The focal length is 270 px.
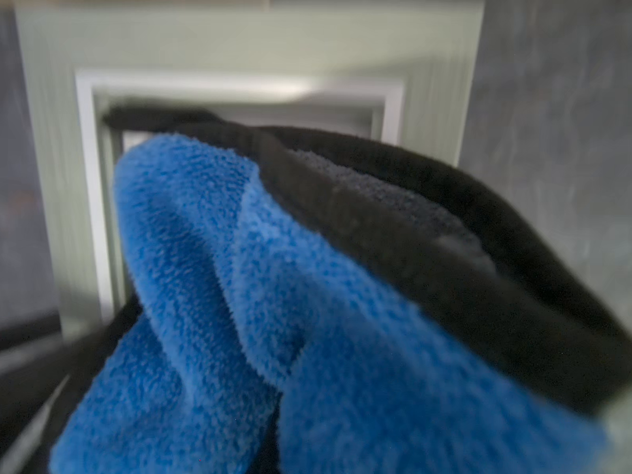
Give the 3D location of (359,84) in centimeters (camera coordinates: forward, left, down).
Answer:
(9.4, -1.5, -5.0)

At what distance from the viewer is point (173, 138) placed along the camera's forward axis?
0.257 ft

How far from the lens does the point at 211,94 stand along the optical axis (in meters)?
0.100

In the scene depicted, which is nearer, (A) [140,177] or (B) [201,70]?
(A) [140,177]

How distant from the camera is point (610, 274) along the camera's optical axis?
0.095 metres

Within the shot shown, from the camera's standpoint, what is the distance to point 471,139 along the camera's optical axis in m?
0.092

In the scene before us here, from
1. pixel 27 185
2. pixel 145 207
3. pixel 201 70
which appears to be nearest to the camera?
pixel 145 207

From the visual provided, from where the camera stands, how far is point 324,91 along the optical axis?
9.6 centimetres

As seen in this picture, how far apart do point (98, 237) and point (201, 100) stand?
0.254ft

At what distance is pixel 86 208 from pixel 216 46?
3.49 inches

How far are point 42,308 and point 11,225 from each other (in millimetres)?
42

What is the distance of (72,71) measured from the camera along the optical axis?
0.341 ft

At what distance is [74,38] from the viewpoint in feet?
0.329

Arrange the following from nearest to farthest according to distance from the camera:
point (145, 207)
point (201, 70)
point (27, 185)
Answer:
point (145, 207) → point (201, 70) → point (27, 185)

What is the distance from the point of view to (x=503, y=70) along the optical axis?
87 millimetres

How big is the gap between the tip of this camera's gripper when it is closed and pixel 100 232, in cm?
11.8

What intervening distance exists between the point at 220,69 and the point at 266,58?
0.059 ft

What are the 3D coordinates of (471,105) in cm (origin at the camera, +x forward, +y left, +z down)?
(9.0, -5.2, -4.1)

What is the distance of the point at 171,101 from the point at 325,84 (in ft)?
0.200

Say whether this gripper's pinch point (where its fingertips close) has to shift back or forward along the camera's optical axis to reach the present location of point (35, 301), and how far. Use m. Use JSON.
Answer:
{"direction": "forward", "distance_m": 0.041}

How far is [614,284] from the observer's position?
96 millimetres

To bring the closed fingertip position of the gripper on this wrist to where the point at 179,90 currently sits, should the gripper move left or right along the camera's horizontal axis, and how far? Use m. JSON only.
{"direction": "left", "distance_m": 0.056}

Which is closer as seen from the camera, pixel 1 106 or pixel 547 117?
pixel 547 117

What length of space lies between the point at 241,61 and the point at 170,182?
5.1 cm

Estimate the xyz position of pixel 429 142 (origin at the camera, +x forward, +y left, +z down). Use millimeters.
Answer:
(98, -41, -32)

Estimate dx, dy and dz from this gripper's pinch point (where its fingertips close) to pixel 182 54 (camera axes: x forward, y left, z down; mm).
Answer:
(3, 53, -114)

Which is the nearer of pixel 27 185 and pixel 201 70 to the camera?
pixel 201 70
